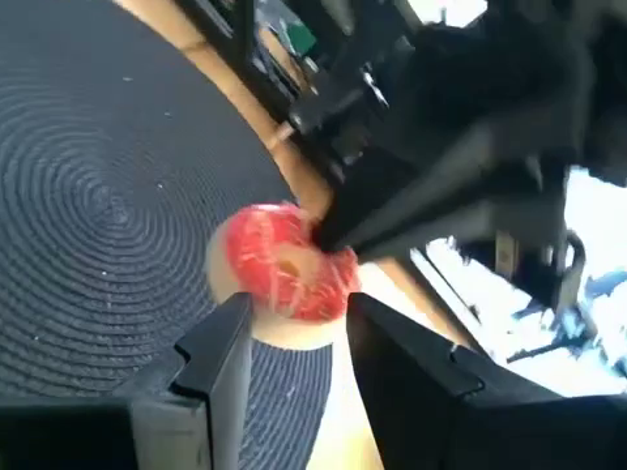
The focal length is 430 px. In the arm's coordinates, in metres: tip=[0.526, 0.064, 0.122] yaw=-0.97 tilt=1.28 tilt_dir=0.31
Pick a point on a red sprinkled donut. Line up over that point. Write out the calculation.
Red sprinkled donut: at (265, 226)
Going straight down, the gripper lands at: (285, 322)
Offset right in the image ~ -0.010 m
Offset up in the image ~ 0.028 m
Image right, in the arm's axes = (cos(yaw), sin(yaw)) = (cos(-0.97), sin(-0.97)) = (0.565, -0.825)
Image up, in the arm's axes = (-sin(yaw), cos(yaw)) = (0.825, 0.565)
Move = offset right * image right + offset up * image up = -0.010 * (0.565, -0.825) + 0.028 * (0.825, 0.565) = (0.017, 0.024) m
Target = tip + move = (0.526, 0.064) + (0.017, 0.024) = (0.543, 0.088) m
Length of the move = sqrt(0.017**2 + 0.024**2) = 0.029 m
Lined up already (within 0.02 m)? 0.029 >= 0.02, so no
